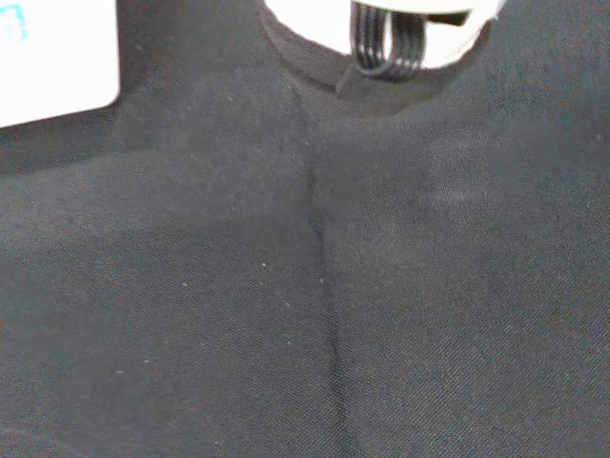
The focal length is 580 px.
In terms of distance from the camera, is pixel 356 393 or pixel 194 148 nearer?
pixel 356 393

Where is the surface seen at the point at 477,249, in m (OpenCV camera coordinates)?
(0.054, 0.006, 0.187)

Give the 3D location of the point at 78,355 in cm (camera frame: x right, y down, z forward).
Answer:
(-7.3, 4.0, 18.7)

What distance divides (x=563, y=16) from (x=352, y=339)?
5.58 inches

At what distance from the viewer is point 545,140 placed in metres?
0.198

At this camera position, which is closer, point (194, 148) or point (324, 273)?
point (324, 273)

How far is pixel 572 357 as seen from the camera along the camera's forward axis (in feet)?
0.568

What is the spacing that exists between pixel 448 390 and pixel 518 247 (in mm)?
51

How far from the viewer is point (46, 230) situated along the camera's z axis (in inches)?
8.02

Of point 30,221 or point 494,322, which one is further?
point 30,221

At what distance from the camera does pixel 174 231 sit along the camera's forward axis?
199 millimetres

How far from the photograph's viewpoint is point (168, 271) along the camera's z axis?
19.4 centimetres

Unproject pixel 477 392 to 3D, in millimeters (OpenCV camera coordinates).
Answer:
(50, 48, 172)

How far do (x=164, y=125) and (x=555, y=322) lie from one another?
148mm

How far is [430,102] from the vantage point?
207 mm

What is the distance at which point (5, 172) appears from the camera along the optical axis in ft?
0.702

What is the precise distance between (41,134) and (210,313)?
3.82 inches

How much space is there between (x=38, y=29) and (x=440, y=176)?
14.4cm

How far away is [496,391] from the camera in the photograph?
172mm

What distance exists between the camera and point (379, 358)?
0.178 metres

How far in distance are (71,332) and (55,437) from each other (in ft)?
0.105
